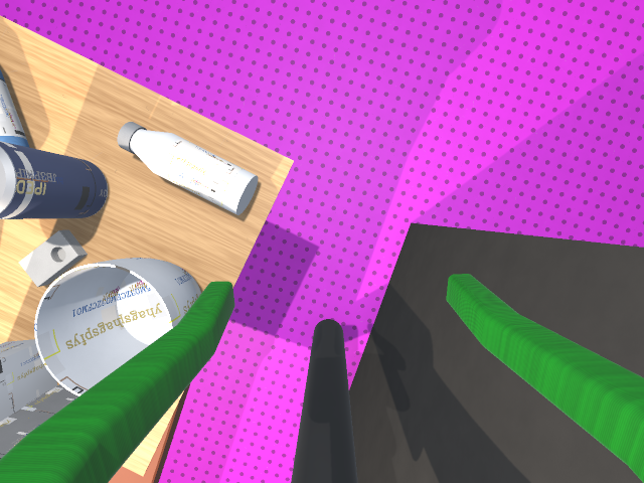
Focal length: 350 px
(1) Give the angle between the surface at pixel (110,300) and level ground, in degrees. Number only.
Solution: 75
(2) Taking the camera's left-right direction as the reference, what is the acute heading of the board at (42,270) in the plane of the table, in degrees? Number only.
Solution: 36
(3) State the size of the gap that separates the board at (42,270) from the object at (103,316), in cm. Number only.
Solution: 5
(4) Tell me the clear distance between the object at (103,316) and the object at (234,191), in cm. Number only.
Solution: 8
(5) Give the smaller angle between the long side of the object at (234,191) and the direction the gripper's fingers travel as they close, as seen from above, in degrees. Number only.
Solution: 28
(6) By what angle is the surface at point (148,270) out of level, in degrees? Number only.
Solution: 89
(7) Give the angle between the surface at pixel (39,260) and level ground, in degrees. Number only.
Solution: 0
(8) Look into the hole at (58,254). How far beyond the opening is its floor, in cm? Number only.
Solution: 1
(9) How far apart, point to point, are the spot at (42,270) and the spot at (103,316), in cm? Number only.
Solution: 9
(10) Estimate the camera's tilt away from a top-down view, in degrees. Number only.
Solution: 5
